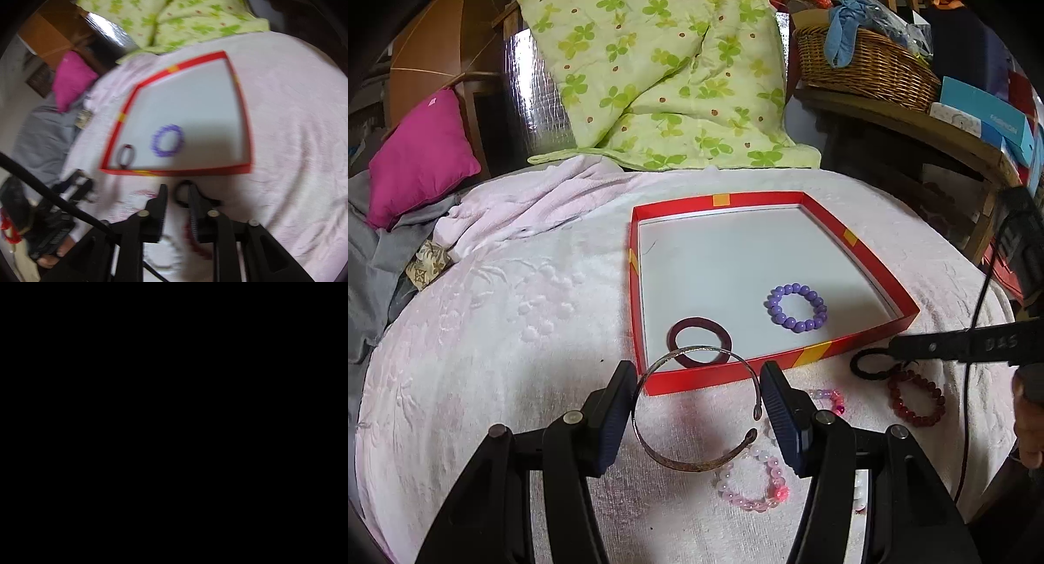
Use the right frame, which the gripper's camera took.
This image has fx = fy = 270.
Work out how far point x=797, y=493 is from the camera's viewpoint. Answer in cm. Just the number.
13.1
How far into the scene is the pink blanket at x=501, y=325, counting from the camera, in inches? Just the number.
9.3
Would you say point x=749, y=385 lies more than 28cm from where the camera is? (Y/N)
N
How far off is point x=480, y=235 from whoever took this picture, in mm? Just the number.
399
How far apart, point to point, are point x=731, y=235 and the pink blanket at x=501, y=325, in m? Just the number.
0.299
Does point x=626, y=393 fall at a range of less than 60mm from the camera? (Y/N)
N
